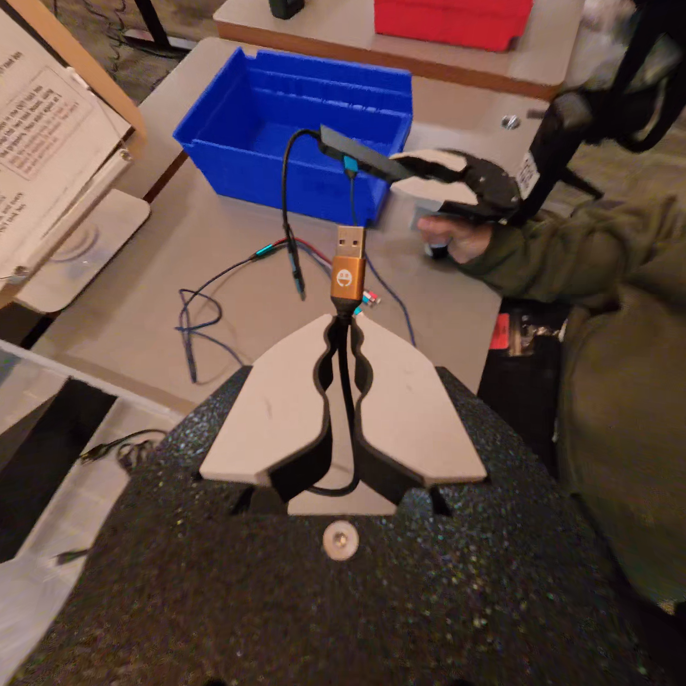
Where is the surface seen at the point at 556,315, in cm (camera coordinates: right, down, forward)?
(30.4, -3.9, 41.0)

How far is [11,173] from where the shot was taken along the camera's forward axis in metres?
0.309

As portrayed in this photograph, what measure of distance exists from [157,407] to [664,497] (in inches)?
17.67

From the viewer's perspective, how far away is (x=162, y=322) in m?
0.406

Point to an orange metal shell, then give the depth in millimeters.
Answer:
(348,273), 127 millimeters

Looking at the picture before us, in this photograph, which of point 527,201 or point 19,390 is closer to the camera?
point 527,201

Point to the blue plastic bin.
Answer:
[297,122]

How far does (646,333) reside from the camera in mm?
291

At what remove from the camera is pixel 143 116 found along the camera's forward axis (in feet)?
1.850

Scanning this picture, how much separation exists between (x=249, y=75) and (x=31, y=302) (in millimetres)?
491

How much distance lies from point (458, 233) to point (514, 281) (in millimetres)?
105

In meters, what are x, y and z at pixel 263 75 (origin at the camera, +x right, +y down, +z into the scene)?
(-0.130, -0.439, 0.472)

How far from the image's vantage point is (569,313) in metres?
0.404

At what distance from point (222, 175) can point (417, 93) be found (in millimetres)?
411

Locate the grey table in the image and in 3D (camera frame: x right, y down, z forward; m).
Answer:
[130, 315], at (-0.304, -0.039, 0.412)

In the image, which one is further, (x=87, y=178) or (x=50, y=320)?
(x=50, y=320)

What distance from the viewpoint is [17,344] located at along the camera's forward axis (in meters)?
0.401

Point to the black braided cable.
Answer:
[347, 389]

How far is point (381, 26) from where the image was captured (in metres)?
0.584

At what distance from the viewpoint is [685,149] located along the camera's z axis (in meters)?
1.418

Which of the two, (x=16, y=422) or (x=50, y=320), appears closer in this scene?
(x=16, y=422)
